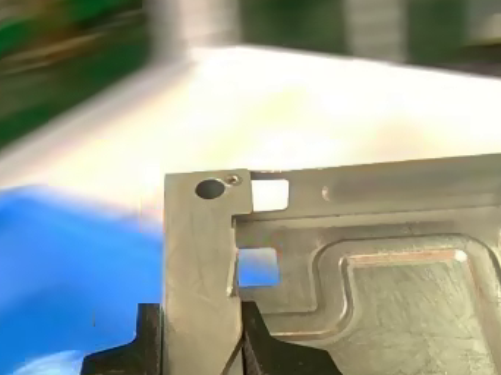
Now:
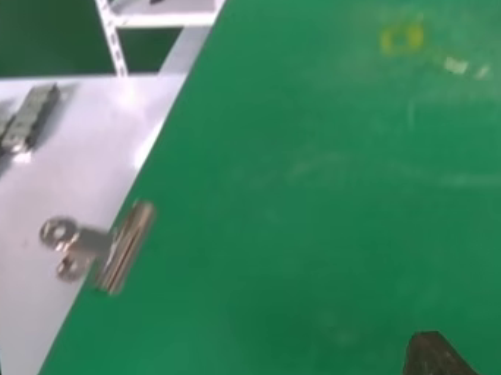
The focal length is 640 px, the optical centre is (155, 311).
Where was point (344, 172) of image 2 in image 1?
out of view
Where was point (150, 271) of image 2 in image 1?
out of view
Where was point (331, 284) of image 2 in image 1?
out of view
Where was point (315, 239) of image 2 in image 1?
out of view
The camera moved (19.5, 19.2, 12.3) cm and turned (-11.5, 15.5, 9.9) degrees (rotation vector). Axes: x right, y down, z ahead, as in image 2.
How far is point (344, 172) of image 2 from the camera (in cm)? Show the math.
Same point in image 1: out of view, so can't triangulate
Estimated depth ~ 40.3 cm
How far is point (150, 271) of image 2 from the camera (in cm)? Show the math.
Same point in image 1: out of view, so can't triangulate
Estimated depth ~ 37.7 cm
